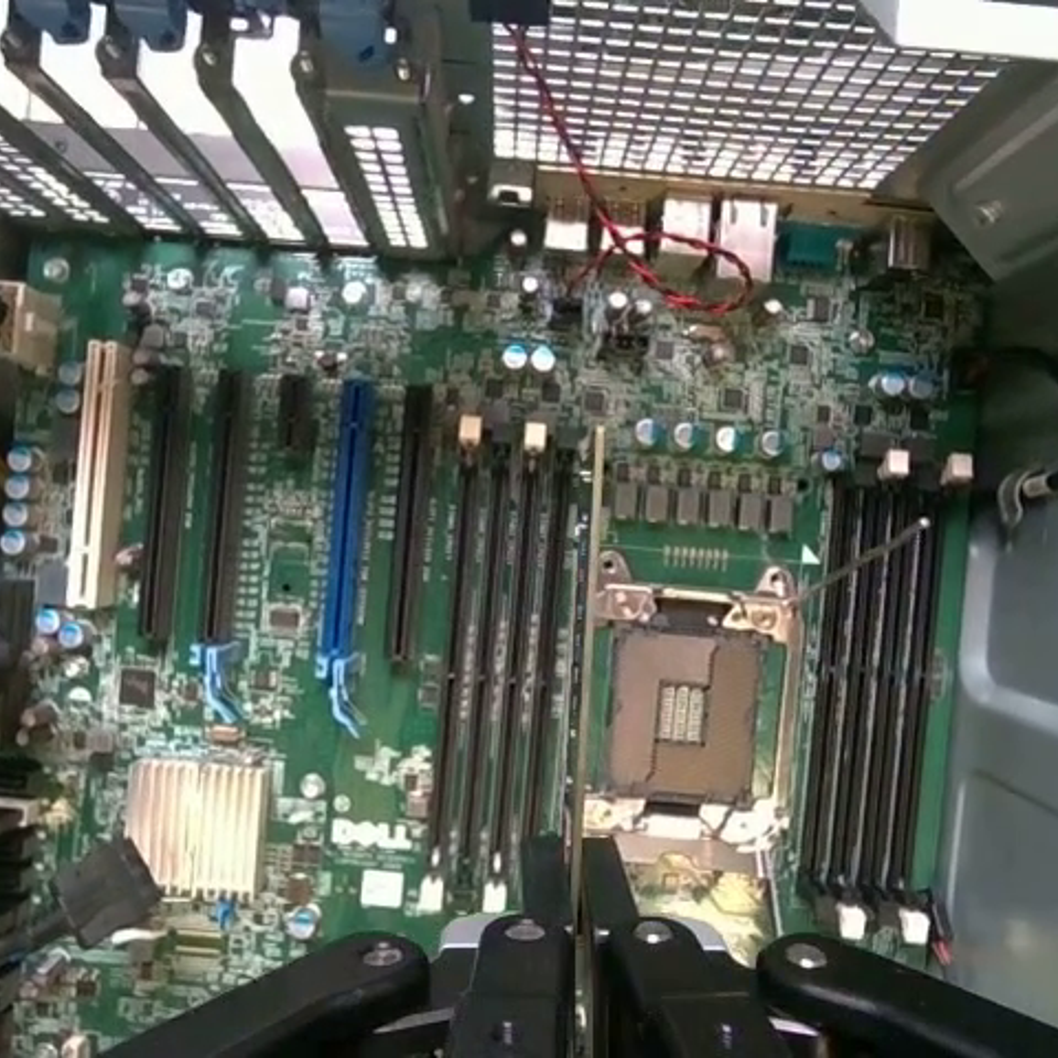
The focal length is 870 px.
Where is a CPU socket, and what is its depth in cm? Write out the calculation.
Location: (693, 706)
Edge pixels: (676, 853), (697, 589)
Size in pixels = sqrt((697 - 676)^2 + (853 - 589)^2) = 265 px
Real size: about 8.6 cm
Depth = focal length * real size / size in pixels = 870 * 8.6 / 265 = 28.2 cm
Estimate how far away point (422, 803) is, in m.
0.291
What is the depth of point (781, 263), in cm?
28.7
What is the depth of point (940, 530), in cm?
28.8
